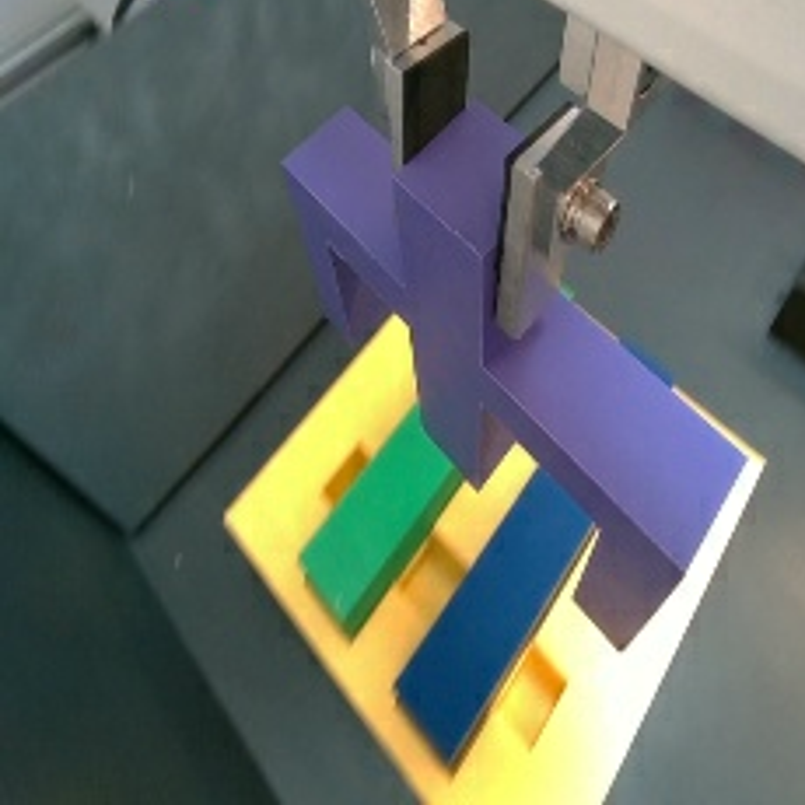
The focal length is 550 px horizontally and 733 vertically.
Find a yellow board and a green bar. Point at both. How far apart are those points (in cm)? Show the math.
Yellow board: pixel (565, 722), depth ≈ 27.4 cm
Green bar: pixel (397, 502), depth ≈ 29.8 cm
Gap in the image plane ≈ 11.7 cm
Depth gap = 29.8 - 27.4 = 2.4 cm
Straight-line distance = √(gap in the image plane² + depth gap²) = √(11.7² + 2.4²) = 11.9 cm
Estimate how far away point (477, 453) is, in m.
0.198
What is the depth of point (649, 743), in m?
0.314
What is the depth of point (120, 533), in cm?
38.4
